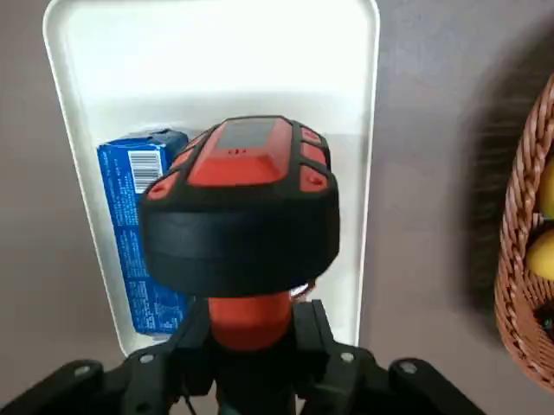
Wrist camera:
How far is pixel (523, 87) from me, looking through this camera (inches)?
about 10.3 inches

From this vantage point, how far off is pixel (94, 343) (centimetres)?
about 39.0 centimetres

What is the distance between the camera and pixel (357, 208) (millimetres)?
about 306 millimetres

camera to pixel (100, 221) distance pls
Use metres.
about 0.328 metres

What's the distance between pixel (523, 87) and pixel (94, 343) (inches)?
about 19.6 inches

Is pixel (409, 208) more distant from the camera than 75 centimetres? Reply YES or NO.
NO

